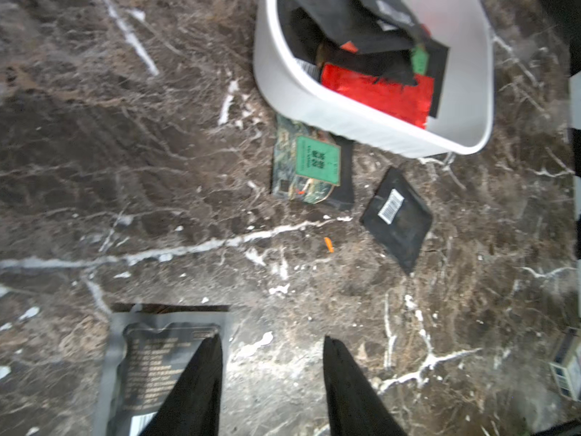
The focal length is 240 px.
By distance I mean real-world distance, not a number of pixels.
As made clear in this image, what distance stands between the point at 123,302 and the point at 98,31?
0.173 meters

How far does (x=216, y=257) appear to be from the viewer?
187 mm

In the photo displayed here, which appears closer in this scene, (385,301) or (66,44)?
(66,44)

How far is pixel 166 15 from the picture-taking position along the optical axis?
177mm

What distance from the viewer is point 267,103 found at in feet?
0.700

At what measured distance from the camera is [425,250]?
0.975 ft

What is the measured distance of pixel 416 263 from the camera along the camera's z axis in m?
0.289

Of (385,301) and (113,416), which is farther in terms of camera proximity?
(385,301)

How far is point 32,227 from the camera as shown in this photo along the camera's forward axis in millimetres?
138

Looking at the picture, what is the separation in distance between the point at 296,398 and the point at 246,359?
0.192 feet

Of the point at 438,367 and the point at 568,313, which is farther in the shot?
the point at 568,313

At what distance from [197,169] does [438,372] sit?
334mm

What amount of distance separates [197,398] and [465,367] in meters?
0.374

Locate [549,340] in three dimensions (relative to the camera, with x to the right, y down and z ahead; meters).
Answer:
(0.417, 0.185, 0.419)

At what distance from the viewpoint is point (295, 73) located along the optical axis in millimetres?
151

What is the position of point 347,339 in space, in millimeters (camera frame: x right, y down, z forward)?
(54, 108, 239)

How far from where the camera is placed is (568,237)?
1.559 feet
